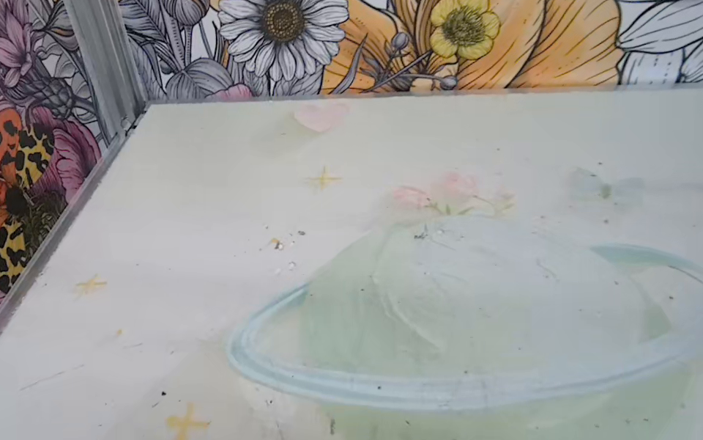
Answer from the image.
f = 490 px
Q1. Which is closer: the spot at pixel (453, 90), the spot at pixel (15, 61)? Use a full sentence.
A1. Comparing the spot at pixel (453, 90) and the spot at pixel (15, 61), the smaller distance from the camera belongs to the spot at pixel (15, 61).

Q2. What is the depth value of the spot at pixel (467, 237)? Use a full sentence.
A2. The spot at pixel (467, 237) has a depth from the camera of 36.4 centimetres.

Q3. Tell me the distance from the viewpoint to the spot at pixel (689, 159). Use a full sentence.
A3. The scene depth at the spot at pixel (689, 159) is 41.9 centimetres.

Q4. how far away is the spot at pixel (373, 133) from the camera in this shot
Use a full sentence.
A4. Looking through the camera, the spot at pixel (373, 133) is about 46.2 centimetres away.

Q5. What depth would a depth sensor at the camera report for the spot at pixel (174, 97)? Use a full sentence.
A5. The range from the camera to the spot at pixel (174, 97) is 55.6 centimetres.

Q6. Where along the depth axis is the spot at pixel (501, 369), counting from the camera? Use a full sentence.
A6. In camera coordinates, the spot at pixel (501, 369) has a depth of 28.6 centimetres.

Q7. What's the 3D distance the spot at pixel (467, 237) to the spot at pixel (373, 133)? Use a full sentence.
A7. Going straight from the spot at pixel (467, 237) to the spot at pixel (373, 133) covers 14.2 centimetres.

